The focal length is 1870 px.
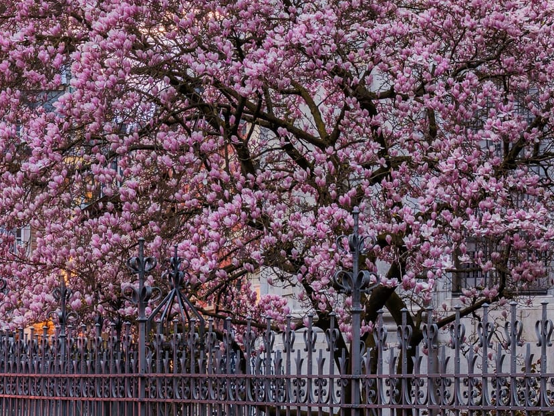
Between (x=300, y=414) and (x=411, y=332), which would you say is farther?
(x=411, y=332)

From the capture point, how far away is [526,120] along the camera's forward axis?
18284 millimetres

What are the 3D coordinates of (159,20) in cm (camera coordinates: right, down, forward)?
(-113, -180, 1785)

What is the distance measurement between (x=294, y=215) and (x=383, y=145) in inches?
51.0

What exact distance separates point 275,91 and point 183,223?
1.58m

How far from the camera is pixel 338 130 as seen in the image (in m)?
17.9

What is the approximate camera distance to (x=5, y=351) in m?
16.2

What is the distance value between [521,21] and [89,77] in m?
4.16

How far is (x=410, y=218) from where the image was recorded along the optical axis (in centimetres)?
1736

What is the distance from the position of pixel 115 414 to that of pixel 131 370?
41 centimetres

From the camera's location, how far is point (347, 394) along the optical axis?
1271 centimetres

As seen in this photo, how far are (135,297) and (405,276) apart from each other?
3461mm

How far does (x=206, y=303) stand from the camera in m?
18.8

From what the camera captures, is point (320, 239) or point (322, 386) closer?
point (322, 386)

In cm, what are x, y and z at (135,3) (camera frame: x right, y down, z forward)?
(-133, -191, 1743)

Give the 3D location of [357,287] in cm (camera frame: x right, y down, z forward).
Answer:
(50, 49, 1165)

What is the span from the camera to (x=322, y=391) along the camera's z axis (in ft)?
40.9

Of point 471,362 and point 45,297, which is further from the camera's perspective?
point 45,297

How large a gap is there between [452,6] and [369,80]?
1.88 metres

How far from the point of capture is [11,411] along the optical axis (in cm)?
1603

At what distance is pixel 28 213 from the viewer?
18.2 m
